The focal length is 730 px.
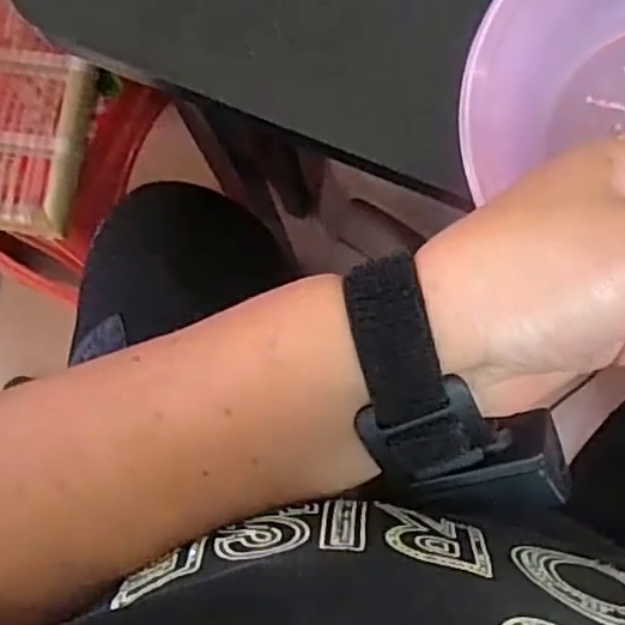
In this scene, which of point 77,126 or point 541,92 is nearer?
point 541,92

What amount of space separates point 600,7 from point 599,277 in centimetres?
19.1

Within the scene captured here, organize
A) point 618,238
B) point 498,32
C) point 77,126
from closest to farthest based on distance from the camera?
point 618,238 → point 498,32 → point 77,126

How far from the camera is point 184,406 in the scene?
8.40 inches

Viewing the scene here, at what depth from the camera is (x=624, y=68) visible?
0.334 meters

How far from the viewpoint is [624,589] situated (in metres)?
0.207

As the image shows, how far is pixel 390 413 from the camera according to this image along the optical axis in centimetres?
21.2

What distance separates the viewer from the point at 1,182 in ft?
2.210

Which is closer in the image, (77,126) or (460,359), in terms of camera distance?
(460,359)

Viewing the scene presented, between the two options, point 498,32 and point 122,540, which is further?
point 498,32

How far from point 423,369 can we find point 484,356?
0.017 meters

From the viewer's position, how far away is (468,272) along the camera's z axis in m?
0.201

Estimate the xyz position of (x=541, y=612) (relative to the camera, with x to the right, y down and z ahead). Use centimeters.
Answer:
(6.1, 8.0, 18.4)

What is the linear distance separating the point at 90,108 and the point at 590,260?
595 millimetres

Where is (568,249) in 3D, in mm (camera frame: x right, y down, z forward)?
(69, -16, 197)

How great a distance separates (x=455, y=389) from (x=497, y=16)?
0.582 feet

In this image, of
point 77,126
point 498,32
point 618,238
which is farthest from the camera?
point 77,126

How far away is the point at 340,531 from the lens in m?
0.211

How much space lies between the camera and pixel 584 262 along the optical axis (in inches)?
7.71

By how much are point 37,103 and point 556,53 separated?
0.513m

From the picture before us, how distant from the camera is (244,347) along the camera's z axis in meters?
0.216

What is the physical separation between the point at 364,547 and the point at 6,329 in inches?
42.60

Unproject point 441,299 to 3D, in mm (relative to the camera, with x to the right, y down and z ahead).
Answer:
(36, -3, 202)
